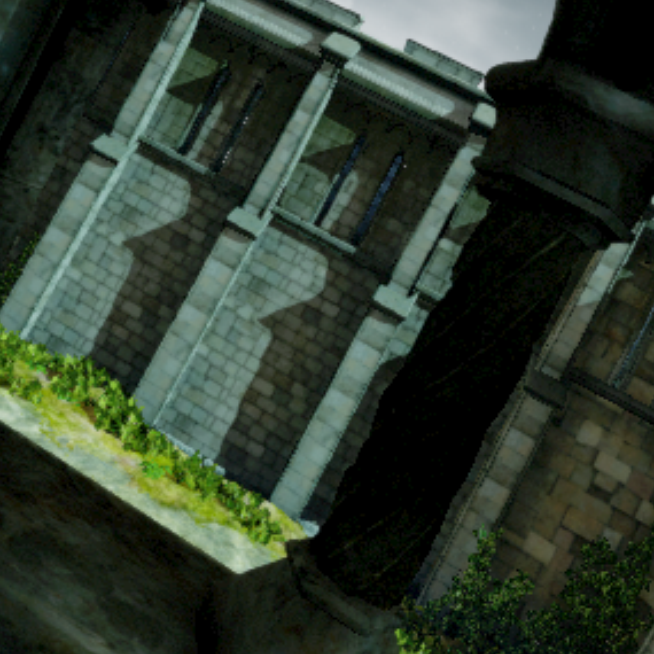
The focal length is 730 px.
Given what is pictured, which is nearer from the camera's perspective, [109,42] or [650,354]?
[109,42]

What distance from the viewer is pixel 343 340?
55.5 ft

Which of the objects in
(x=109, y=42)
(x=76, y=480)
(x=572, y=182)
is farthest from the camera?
(x=76, y=480)

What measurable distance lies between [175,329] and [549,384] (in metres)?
8.11

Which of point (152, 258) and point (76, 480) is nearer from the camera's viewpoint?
point (76, 480)

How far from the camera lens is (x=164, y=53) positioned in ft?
53.5

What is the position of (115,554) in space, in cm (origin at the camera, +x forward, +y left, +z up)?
(149, 41, -42)

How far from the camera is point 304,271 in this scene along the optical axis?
16.9m

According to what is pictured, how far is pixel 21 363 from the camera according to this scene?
15.7 metres

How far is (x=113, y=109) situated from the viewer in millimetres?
17002

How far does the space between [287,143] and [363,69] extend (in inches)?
96.8

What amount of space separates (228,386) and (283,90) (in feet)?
22.8

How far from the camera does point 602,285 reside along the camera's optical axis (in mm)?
16069

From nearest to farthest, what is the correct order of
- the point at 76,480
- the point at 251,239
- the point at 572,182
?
1. the point at 572,182
2. the point at 76,480
3. the point at 251,239

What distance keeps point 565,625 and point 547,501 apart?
240cm

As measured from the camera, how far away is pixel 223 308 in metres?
17.0

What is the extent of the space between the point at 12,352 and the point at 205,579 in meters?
15.4

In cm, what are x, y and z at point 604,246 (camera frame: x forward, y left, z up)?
(127, -47, 14)

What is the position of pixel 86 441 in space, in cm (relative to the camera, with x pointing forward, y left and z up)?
(1417, 455, -205)

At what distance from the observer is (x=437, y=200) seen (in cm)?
1614

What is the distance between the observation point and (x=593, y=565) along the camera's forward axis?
662 inches

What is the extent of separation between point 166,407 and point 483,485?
7038 millimetres

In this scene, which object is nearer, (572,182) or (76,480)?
(572,182)
